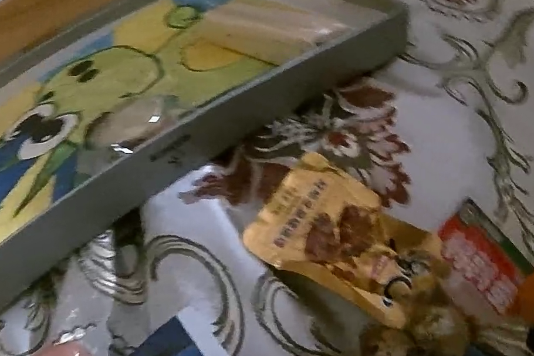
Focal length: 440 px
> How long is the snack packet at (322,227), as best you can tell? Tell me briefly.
About 0.092 meters.
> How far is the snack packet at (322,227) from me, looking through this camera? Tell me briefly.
0.214 meters, roughly.
